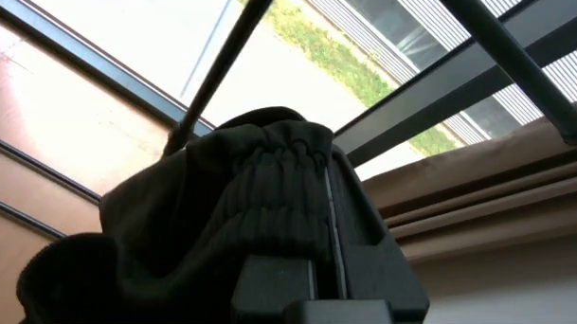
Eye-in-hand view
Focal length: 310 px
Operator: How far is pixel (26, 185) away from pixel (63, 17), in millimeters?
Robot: 732
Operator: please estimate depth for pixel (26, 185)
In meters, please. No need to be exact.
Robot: 0.98
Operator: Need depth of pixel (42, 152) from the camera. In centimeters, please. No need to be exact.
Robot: 103
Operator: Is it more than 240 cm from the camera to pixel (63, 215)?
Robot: No.
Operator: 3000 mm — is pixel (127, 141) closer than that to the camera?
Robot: Yes.
